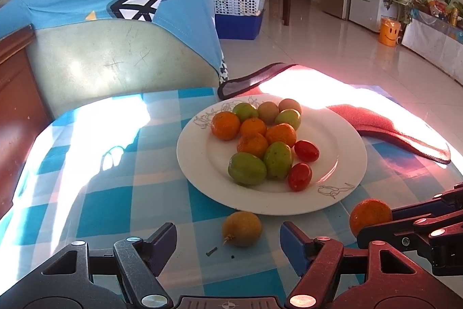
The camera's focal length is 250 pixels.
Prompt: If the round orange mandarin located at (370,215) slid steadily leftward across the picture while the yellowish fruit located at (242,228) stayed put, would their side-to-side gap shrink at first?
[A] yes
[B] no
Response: A

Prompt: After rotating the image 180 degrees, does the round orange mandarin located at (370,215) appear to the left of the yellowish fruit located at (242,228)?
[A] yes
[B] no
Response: A

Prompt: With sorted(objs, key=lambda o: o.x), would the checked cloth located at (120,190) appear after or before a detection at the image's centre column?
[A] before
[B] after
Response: A

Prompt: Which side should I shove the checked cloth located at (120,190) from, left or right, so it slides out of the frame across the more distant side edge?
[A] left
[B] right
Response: A

